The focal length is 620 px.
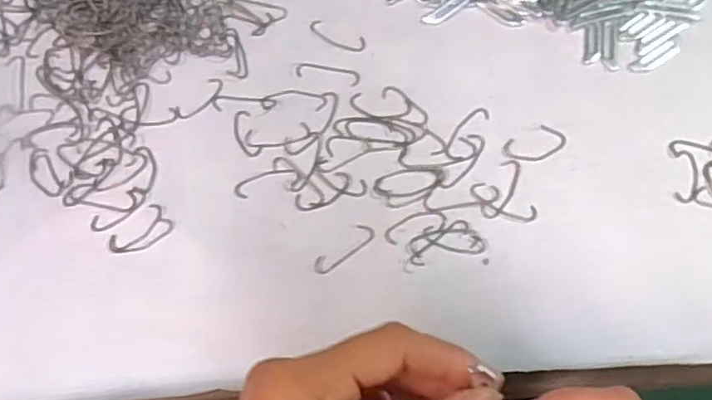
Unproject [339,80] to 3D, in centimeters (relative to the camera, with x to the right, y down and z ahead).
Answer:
(-1.1, -7.8, 40.2)

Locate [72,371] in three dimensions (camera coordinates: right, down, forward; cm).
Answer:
(-15.7, 9.5, 34.7)

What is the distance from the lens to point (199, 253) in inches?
14.47

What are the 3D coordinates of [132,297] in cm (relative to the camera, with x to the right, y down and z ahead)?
(-12.9, 5.6, 35.9)

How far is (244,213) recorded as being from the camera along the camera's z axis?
0.376 meters

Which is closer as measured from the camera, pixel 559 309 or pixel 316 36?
pixel 559 309

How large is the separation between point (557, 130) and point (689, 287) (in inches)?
4.54

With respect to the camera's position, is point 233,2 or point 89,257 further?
point 233,2

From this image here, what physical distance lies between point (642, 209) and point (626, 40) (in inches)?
4.51

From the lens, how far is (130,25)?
0.412 metres

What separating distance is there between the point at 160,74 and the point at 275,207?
0.122 metres

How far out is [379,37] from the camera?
0.410m

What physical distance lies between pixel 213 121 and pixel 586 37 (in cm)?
24.9

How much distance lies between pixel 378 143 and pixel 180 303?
5.98 inches

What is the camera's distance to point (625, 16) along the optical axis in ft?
1.337

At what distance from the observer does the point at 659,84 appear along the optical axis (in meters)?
0.397

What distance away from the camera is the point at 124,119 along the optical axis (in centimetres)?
39.6

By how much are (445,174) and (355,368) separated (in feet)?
0.624

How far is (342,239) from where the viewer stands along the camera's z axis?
37.0 cm

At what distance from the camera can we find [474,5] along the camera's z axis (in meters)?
0.413

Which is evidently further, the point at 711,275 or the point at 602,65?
the point at 602,65
